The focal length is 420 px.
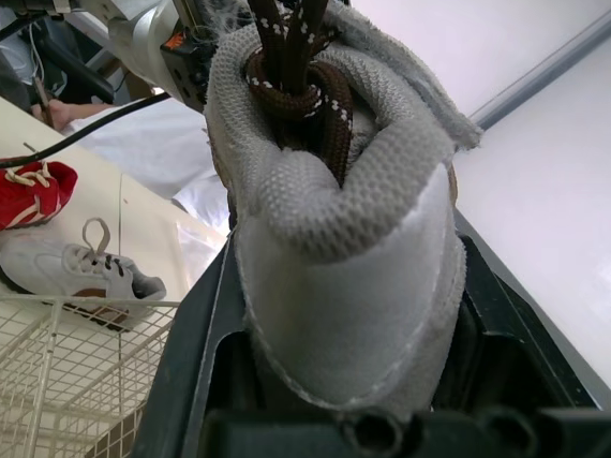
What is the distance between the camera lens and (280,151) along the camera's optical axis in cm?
6.6

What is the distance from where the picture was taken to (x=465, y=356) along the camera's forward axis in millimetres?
65

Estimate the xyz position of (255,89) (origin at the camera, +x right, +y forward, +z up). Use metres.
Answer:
(-0.008, 0.067, 0.022)

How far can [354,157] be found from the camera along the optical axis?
6.6 cm

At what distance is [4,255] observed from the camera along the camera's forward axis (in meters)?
0.37

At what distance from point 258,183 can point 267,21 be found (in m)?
0.03

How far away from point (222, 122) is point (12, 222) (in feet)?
1.40

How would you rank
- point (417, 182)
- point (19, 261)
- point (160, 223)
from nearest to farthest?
1. point (417, 182)
2. point (19, 261)
3. point (160, 223)

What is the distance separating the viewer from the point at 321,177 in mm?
60

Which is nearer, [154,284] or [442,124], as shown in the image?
[442,124]

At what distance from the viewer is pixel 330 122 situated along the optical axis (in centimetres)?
6.6

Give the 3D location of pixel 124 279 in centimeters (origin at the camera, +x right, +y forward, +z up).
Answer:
(-18.5, 42.7, -5.1)

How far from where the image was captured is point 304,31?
6.2 centimetres

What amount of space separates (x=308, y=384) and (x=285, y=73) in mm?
47

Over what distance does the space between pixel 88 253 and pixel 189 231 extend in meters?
0.30

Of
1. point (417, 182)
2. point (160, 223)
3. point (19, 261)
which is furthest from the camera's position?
point (160, 223)

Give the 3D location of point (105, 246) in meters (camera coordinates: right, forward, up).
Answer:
(-0.238, 0.498, -0.020)

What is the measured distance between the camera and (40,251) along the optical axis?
389mm

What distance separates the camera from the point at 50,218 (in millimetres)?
450

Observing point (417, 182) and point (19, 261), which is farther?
point (19, 261)

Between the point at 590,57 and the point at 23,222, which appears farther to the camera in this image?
the point at 590,57

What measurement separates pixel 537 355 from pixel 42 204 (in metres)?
0.47

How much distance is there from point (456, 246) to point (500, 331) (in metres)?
0.01
